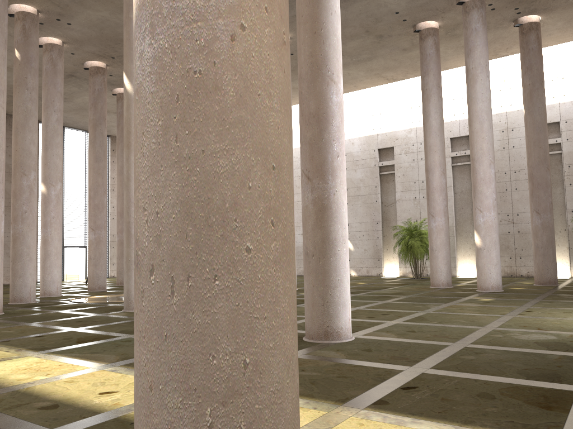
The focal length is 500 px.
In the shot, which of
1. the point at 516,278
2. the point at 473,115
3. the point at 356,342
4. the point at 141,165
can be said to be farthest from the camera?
the point at 516,278

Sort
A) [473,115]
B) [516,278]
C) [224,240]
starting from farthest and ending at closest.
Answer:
[516,278] → [473,115] → [224,240]

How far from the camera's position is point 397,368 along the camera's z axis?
6282 mm

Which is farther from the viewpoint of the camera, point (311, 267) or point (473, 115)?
point (473, 115)

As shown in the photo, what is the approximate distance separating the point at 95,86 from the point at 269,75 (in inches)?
898

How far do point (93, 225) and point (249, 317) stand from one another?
2186cm

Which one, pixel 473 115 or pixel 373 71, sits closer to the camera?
pixel 473 115

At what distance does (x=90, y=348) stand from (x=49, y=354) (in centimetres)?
64

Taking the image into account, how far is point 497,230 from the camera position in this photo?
669 inches

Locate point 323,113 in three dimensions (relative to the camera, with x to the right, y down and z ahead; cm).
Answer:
(63, -173, 847)

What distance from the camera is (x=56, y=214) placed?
65.2 ft

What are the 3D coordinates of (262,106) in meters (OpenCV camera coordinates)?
(-0.11, -0.49, 2.26)

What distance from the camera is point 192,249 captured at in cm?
212

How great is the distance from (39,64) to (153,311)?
80.8 ft

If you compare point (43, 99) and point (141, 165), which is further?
point (43, 99)

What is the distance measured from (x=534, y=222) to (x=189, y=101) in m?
19.7

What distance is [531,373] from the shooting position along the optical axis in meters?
5.84

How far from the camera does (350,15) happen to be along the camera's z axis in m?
19.0

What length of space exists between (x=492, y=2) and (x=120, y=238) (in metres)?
20.2

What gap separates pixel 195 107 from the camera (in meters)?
2.17

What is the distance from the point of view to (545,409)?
4548 millimetres

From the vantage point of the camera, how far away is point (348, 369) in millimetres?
6289

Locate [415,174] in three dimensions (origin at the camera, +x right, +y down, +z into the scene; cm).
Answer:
(711, -224, 2736)
